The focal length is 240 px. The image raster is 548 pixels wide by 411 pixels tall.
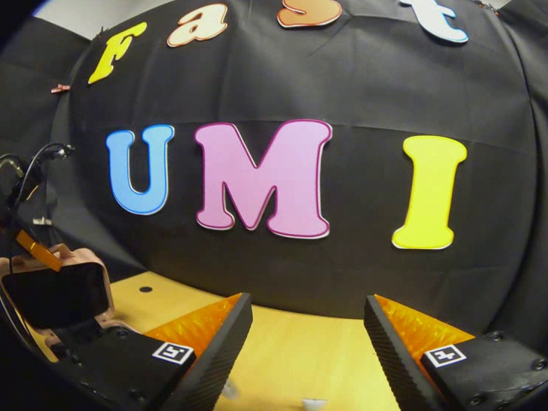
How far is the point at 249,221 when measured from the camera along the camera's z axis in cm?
60.0

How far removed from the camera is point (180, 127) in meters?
0.609

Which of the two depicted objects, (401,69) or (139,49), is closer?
(401,69)

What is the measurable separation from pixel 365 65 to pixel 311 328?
0.801m

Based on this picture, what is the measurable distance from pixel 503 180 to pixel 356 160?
407 millimetres

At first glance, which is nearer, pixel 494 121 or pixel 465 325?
pixel 494 121

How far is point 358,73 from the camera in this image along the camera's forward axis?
453 mm

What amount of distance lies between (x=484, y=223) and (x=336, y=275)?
42.2 cm

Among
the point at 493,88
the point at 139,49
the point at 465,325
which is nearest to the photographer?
the point at 493,88

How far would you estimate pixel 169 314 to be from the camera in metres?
0.615

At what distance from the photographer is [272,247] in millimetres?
601

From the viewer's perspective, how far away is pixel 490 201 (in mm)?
410

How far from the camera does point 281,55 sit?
19.46 inches

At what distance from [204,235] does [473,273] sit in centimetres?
76.8

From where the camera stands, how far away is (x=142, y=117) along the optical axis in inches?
25.31

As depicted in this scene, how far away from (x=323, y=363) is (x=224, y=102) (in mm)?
774

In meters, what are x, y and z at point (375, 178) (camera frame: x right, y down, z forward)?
(0.225, -0.066, 0.490)

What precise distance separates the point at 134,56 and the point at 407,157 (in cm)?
99.8

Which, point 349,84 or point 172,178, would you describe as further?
point 172,178

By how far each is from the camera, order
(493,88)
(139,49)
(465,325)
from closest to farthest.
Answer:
(493,88) < (465,325) < (139,49)

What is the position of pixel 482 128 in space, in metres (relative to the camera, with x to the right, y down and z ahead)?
(0.500, -0.208, 0.383)

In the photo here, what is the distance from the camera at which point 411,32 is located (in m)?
0.379

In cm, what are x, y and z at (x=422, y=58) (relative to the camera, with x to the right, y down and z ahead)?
(35.3, -41.5, 39.2)
